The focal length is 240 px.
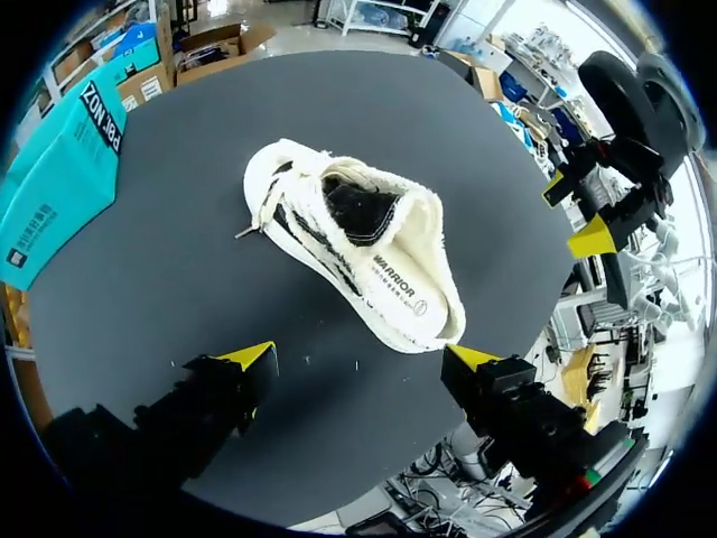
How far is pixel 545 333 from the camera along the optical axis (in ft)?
4.350

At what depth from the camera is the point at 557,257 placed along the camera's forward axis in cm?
36.4

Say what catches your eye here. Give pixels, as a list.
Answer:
- teal shoebox (56, 169)

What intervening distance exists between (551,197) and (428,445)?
301 millimetres

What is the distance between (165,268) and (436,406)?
32.5cm

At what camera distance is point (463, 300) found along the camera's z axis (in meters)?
0.264

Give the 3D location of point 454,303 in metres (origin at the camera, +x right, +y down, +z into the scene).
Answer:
(0.085, 0.036, 0.204)

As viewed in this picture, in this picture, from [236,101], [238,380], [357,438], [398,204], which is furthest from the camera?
[236,101]

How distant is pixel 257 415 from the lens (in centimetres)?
17.1

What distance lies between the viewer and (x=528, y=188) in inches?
15.43

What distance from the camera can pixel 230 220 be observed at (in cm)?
21.5

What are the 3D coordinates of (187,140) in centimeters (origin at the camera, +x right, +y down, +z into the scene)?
(-23.4, -16.6, 22.3)

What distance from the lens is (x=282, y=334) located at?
0.658 ft

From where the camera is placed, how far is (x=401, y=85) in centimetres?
37.4

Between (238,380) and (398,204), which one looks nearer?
(238,380)

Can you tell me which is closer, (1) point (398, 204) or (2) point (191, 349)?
(1) point (398, 204)

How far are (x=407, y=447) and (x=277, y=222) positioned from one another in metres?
0.266

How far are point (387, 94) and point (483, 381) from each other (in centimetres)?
44.6
